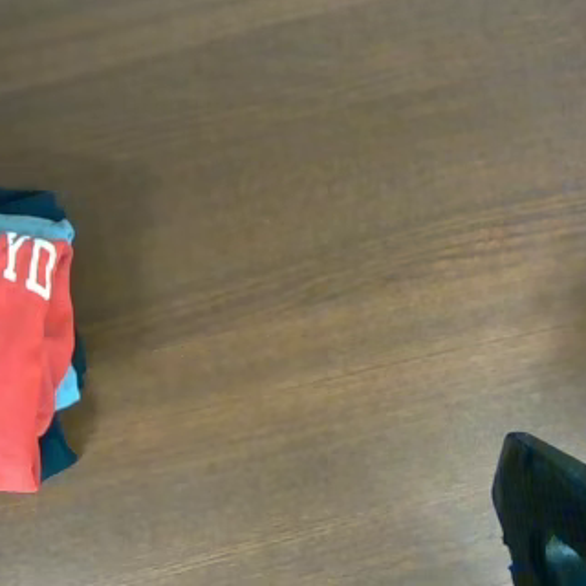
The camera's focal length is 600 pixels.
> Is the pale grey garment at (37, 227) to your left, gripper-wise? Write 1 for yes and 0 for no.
1
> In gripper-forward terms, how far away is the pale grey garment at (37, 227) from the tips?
It's 34.5 centimetres.
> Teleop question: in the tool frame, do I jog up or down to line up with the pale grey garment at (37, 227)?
Move the gripper down.
